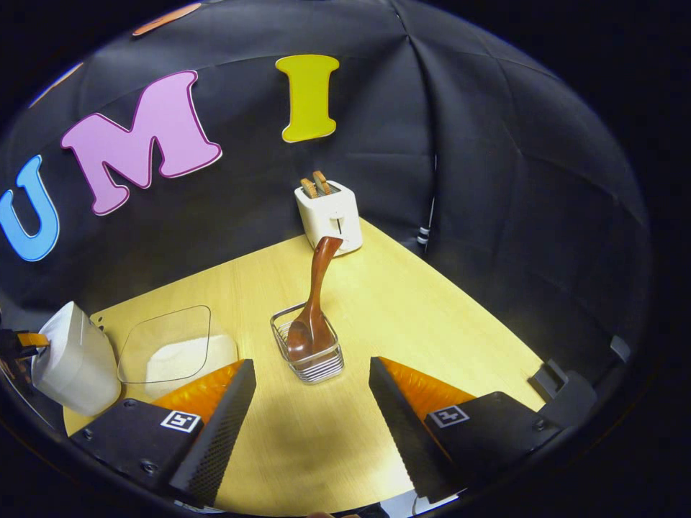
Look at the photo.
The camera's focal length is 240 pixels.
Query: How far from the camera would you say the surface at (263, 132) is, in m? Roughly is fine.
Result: about 0.47 m
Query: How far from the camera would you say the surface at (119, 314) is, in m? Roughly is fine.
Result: about 0.46 m
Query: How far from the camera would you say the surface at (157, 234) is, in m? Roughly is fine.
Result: about 0.48 m
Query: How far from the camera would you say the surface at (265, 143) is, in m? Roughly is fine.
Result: about 0.50 m
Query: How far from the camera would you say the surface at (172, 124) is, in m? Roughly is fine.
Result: about 0.32 m
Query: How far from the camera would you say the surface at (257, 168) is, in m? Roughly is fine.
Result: about 0.54 m
